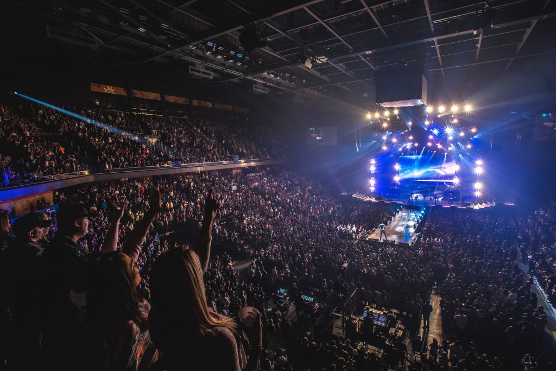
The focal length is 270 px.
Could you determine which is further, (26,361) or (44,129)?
(44,129)

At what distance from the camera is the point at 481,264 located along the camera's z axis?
11.5 m

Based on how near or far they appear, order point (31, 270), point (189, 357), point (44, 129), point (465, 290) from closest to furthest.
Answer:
point (189, 357)
point (31, 270)
point (465, 290)
point (44, 129)

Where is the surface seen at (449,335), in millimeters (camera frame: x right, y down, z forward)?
(5467, 4783, 8734)

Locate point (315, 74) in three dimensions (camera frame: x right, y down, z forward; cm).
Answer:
(252, -756, 1858)

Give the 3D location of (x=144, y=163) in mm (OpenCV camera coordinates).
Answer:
(-8925, -1448, 18250)

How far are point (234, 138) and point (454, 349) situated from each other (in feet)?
80.6

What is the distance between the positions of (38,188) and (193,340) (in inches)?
550

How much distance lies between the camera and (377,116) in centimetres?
2317

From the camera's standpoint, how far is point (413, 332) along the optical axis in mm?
9008

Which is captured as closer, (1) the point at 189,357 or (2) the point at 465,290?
(1) the point at 189,357

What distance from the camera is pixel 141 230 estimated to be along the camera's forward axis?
2027mm

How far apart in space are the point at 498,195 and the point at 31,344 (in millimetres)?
30712

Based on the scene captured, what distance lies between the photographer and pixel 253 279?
11.4 m

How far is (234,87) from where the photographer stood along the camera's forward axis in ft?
87.6

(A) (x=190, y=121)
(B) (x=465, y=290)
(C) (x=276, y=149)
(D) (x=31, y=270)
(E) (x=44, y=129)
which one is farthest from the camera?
(C) (x=276, y=149)

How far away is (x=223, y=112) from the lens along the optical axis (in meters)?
29.3

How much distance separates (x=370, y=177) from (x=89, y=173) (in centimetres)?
2843

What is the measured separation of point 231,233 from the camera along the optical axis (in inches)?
661

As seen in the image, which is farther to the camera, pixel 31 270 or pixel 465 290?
pixel 465 290

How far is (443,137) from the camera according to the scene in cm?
2622

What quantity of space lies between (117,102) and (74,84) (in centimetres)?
284

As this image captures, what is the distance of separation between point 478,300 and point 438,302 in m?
2.50
